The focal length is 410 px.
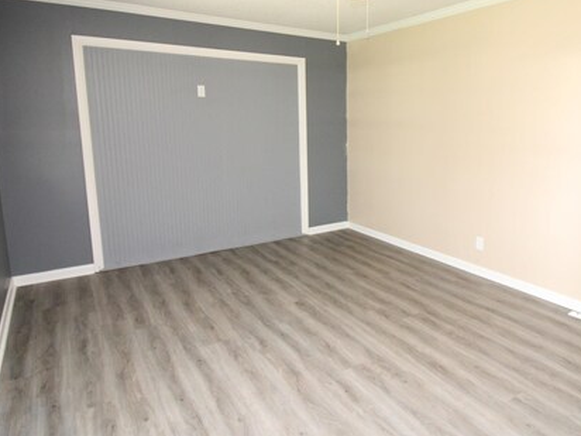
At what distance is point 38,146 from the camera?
12.7ft

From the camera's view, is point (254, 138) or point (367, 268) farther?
point (254, 138)

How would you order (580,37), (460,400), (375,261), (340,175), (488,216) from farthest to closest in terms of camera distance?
(340,175) > (375,261) > (488,216) > (580,37) > (460,400)

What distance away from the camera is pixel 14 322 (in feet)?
10.9

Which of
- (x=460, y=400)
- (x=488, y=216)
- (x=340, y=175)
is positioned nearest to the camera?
(x=460, y=400)

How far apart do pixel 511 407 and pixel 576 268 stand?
57.9 inches

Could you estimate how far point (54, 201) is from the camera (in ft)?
13.2

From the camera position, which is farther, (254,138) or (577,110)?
(254,138)

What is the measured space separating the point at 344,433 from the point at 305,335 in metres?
0.95

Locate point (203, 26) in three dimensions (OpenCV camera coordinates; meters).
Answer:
(-0.85, -1.95, 4.29)

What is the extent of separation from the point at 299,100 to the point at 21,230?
299cm

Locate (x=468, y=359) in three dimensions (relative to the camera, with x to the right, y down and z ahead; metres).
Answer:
(1.10, 0.86, 2.45)

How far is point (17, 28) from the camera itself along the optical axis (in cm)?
367

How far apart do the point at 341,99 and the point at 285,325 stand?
3.21 m

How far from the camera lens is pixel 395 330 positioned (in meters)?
2.86

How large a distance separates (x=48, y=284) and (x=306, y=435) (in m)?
3.02

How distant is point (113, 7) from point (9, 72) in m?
1.00

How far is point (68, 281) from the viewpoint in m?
4.09

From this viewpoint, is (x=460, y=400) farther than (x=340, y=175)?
No

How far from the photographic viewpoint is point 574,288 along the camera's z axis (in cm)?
292

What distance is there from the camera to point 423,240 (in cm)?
432

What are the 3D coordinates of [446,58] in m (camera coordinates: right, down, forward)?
(1.49, -1.52, 3.70)

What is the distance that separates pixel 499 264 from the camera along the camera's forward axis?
3.49 m
